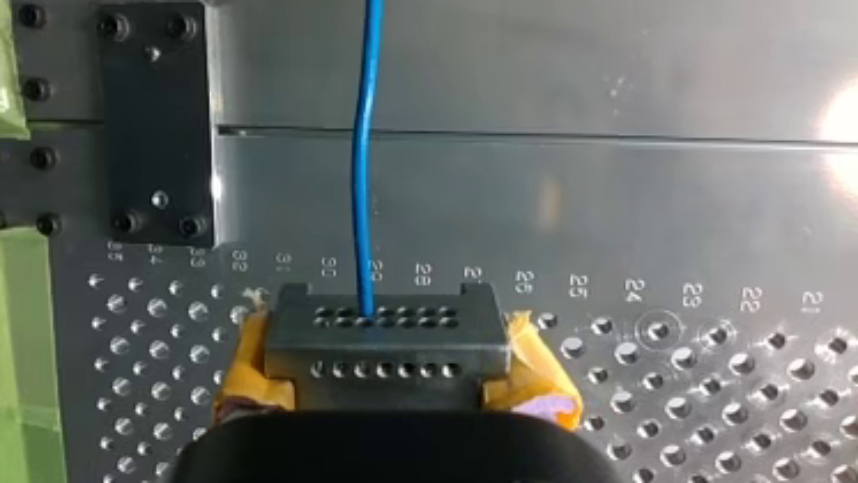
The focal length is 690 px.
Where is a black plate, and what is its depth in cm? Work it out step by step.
Position in the image: (152, 118)
Endpoints: (145, 3), (161, 242)
Apparent size = √((161 − 145)² + (242 − 3)²) = 240 px
True size ≈ 9.8 cm
Distance = focal length × true size ÷ apparent size = 690 × 9.8 ÷ 240 = 28.2 cm
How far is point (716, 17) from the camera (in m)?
0.236
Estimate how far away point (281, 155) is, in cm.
28.3
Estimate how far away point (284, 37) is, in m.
0.273
